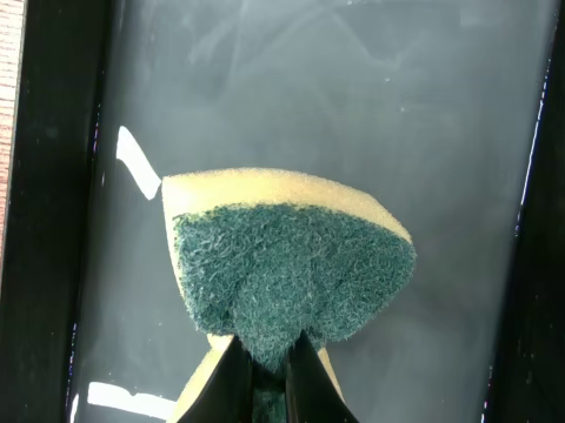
| the point at column 400, row 376 z-depth | 16 cm |
| depth to the point at column 527, row 229 | 15 cm |
| the point at column 393, row 76 camera depth | 15 cm |
| range to the point at column 465, row 402 | 16 cm |
| the point at column 399, row 373 depth from viewpoint | 16 cm |
